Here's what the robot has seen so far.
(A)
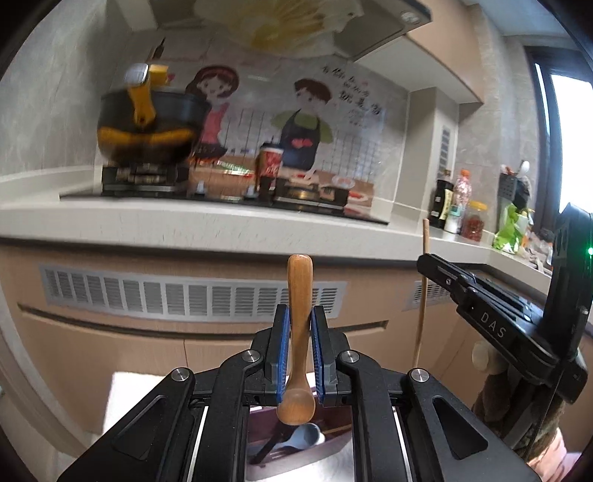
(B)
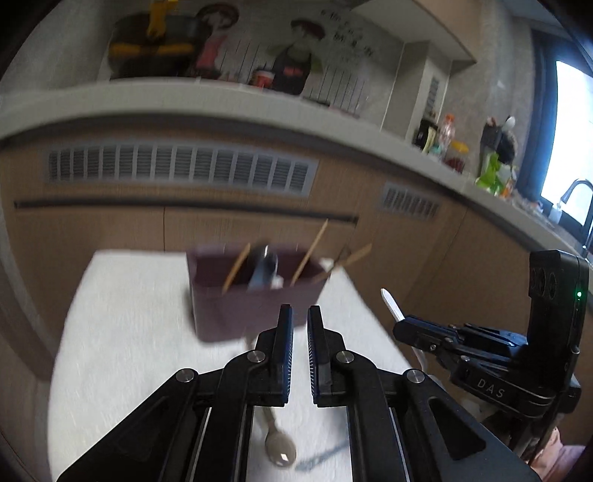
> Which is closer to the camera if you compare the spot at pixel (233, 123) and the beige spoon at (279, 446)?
The beige spoon at (279, 446)
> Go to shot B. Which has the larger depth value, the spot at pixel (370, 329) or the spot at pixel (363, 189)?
The spot at pixel (363, 189)
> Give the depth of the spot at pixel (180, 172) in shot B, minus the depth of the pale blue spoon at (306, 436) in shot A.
5.9 inches
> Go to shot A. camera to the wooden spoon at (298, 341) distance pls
4.4 inches
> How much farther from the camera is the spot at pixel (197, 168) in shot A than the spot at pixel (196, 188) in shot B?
14.7 inches
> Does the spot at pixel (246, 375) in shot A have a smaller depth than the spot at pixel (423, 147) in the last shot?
Yes
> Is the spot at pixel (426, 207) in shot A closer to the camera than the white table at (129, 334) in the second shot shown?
No
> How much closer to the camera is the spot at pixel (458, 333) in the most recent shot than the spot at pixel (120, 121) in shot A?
6.0 inches
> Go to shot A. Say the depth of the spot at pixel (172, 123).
14.9 inches
